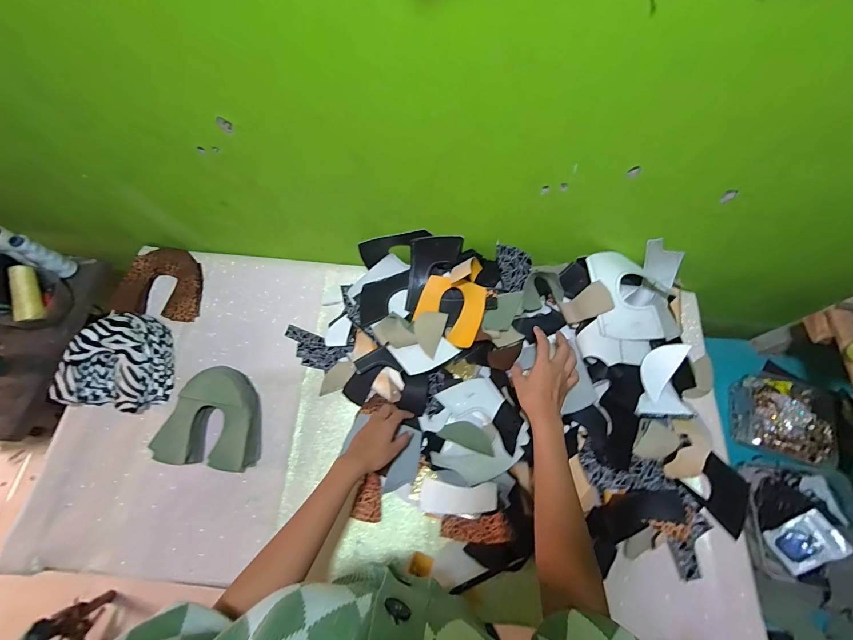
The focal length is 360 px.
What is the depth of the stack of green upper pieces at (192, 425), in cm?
65.4
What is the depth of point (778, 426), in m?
0.723
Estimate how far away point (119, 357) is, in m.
0.638
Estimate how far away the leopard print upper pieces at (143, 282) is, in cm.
76.7
